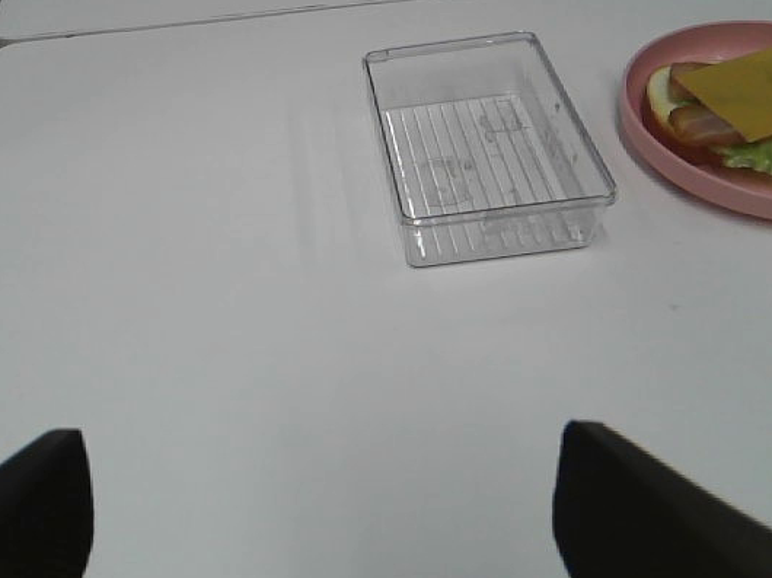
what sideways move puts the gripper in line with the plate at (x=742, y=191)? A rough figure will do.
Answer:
Just about 275 mm to the right.
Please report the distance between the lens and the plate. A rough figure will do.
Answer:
It's roughly 466 mm from the lens.
